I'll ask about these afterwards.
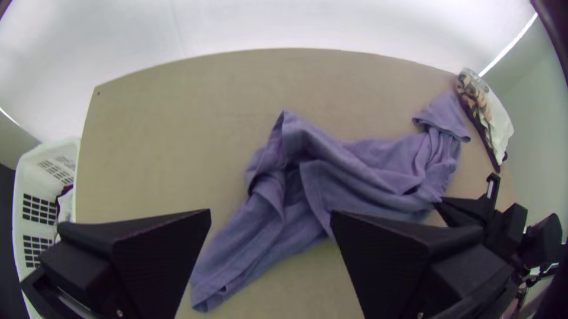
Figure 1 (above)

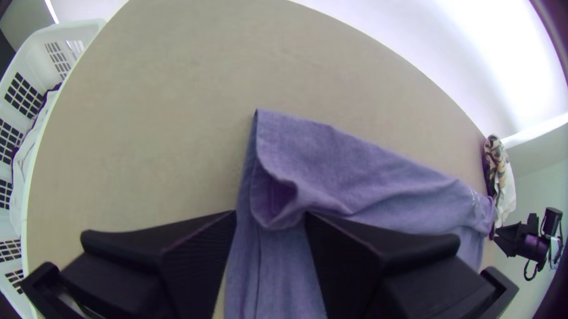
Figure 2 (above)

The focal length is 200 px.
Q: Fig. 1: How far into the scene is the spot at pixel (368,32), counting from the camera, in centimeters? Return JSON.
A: {"estimate_cm": 37.2}
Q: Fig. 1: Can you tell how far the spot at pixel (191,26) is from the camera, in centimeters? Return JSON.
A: {"estimate_cm": 29.7}
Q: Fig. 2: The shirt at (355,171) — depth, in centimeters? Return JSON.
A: {"estimate_cm": 19.5}
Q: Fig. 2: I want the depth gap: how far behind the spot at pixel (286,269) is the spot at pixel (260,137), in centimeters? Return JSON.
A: {"estimate_cm": 2.6}
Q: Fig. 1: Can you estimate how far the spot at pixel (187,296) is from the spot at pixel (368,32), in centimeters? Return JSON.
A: {"estimate_cm": 61.8}
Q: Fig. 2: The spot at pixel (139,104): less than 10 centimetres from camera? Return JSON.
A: {"estimate": false}
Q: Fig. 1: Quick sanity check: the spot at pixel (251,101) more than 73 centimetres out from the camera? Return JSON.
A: {"estimate": false}
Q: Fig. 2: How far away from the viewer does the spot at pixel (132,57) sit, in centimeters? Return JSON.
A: {"estimate_cm": 17.8}
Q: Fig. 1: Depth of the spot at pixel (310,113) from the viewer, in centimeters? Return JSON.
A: {"estimate_cm": 30.3}
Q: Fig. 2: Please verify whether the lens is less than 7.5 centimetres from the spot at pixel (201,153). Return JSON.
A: {"estimate": false}
